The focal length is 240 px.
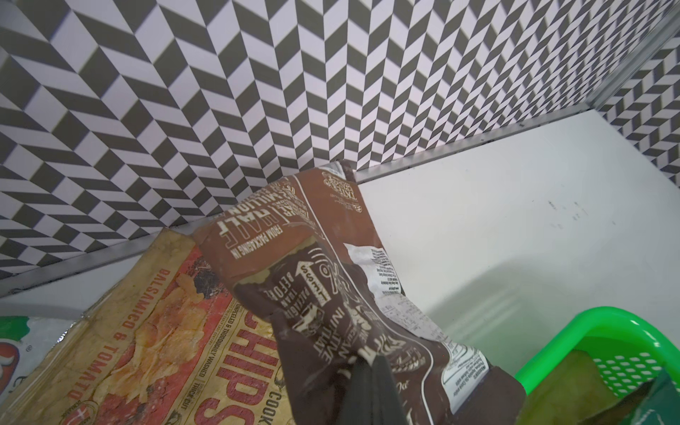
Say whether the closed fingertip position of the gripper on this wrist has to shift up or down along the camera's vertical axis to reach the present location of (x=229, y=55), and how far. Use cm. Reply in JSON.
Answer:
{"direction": "up", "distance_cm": 18.5}

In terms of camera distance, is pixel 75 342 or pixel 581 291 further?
pixel 581 291

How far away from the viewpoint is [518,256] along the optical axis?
14.97 inches

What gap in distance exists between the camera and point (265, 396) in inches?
9.18

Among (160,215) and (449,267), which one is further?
(449,267)

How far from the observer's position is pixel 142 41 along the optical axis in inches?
6.83

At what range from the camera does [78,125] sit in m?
0.20

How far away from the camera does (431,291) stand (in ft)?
1.11

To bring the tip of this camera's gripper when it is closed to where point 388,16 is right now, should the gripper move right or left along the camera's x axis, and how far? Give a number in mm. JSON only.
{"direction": "right", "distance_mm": 29}

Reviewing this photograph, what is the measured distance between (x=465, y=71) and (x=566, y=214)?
1.001 feet

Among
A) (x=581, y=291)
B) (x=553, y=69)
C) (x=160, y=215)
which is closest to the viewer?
(x=160, y=215)

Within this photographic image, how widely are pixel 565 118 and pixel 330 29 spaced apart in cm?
61.7

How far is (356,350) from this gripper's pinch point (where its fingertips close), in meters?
0.009

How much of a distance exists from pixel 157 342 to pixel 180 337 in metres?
0.02

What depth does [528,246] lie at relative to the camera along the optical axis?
1.280 ft

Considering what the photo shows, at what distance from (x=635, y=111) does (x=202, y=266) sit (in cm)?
87.4

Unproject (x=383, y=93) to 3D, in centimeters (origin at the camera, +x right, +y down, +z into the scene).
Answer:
(3.3, -15.5, 30.0)

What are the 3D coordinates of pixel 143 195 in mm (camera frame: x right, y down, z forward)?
(-242, -31, 269)

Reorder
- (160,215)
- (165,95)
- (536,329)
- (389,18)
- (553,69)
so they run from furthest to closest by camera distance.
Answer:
(553,69) → (536,329) → (160,215) → (389,18) → (165,95)

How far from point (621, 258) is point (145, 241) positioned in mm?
728

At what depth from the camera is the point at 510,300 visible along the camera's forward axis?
0.35 metres

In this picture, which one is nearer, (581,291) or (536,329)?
(536,329)

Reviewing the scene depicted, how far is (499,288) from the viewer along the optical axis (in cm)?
35.2

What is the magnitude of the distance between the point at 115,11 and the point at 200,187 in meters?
0.16

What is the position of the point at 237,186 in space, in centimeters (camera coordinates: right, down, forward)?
(-15.9, -4.8, 31.5)

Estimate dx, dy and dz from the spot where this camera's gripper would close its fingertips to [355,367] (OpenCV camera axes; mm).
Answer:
(-1, -4, -13)

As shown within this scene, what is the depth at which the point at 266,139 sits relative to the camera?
11.00 inches
